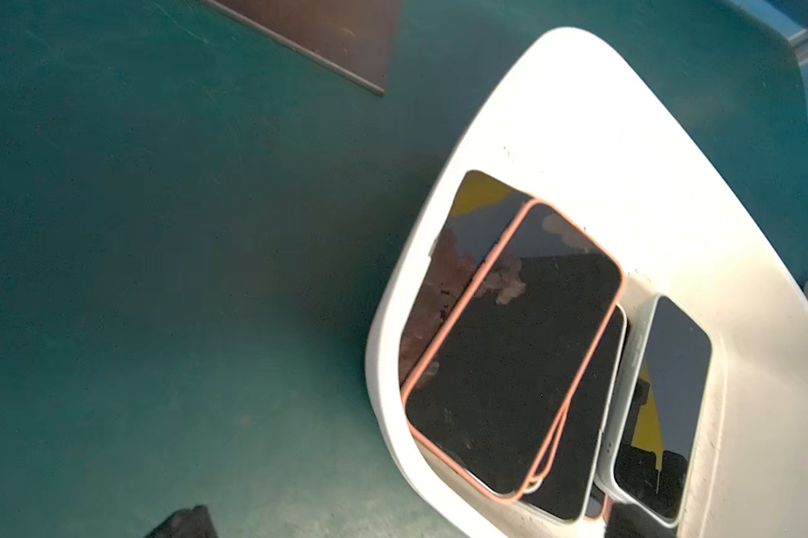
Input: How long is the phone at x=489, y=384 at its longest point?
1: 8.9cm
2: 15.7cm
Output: 2: 15.7cm
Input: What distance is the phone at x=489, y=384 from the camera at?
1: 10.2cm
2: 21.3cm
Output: 2: 21.3cm
